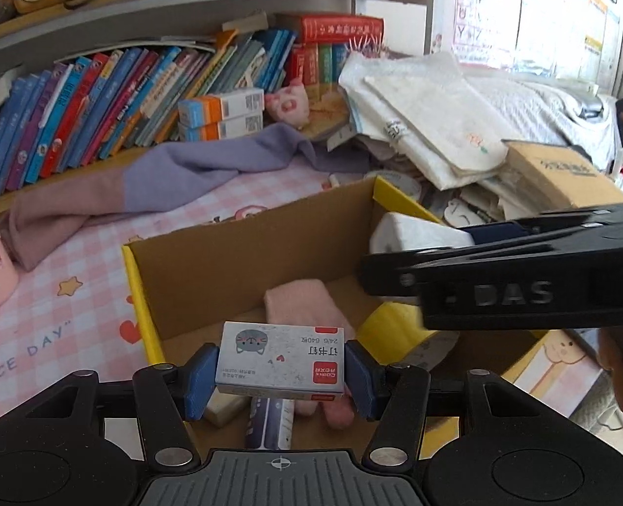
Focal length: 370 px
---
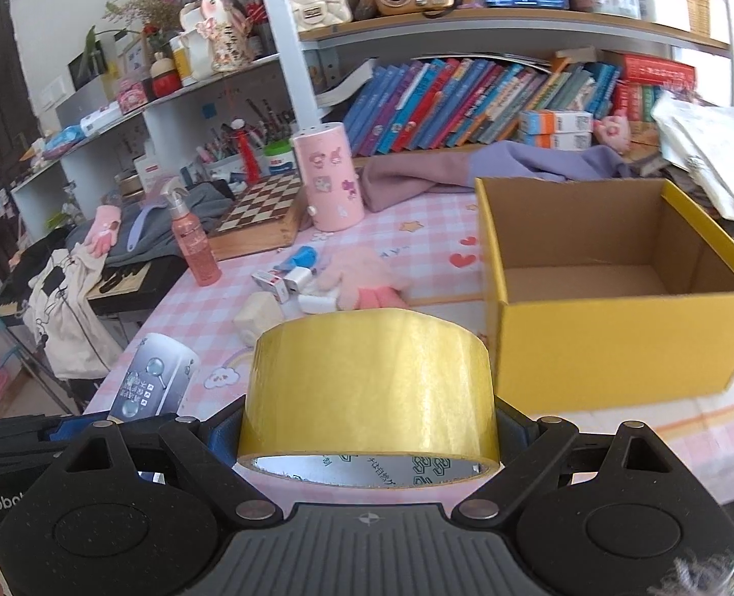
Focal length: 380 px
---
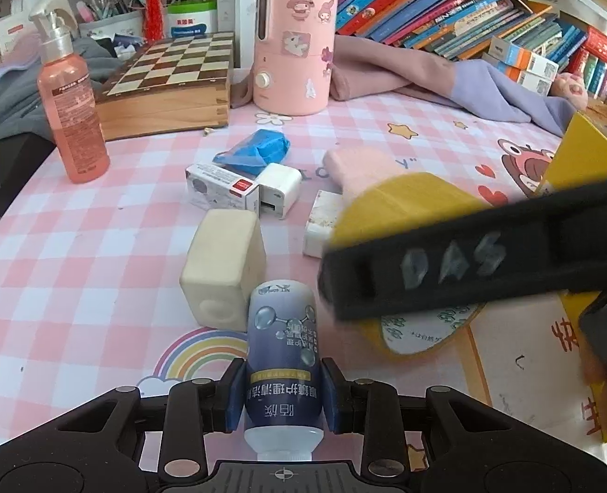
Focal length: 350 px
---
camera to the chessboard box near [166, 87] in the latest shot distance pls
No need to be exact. Roughly 29 cm.
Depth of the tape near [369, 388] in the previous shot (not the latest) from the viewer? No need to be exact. Roughly 9 cm.
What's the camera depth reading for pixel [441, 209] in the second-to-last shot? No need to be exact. Roughly 60 cm.
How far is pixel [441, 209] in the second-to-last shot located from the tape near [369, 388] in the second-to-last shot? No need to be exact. Roughly 55 cm.
